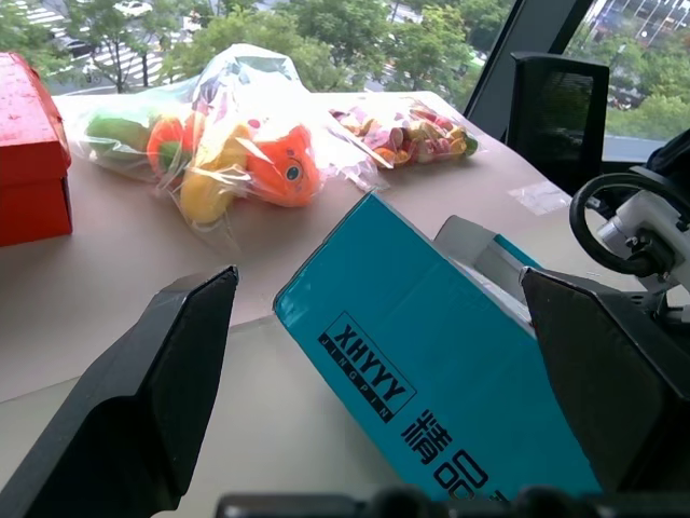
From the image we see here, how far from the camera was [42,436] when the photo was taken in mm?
57

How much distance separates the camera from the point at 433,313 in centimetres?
20.4

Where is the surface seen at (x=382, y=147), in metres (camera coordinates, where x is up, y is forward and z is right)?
(0.136, 0.511, 0.045)

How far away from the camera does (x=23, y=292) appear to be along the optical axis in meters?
0.291

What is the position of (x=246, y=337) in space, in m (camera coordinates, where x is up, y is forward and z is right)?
(-0.055, 0.309, -0.072)

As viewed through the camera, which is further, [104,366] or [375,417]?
[375,417]

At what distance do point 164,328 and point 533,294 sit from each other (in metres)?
0.081

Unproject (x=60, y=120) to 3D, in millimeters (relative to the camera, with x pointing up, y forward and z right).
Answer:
(114, 339, -229)

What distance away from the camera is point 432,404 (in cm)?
20.1

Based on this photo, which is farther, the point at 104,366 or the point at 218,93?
the point at 218,93

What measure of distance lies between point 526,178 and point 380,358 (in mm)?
547

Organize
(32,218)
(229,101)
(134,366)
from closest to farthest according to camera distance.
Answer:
(134,366), (32,218), (229,101)

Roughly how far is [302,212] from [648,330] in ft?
1.229

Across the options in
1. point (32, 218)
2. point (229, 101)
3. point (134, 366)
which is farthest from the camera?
point (229, 101)

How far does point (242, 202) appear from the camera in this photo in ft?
1.341

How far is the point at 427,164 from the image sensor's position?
59.1cm

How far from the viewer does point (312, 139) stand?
0.416 meters

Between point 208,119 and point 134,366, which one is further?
point 208,119

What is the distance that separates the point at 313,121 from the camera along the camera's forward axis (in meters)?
0.468

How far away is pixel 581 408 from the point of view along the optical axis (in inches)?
3.08

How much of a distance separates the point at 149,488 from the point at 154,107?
1.339ft

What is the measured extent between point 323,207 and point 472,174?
0.278m

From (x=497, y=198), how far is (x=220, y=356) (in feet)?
1.832
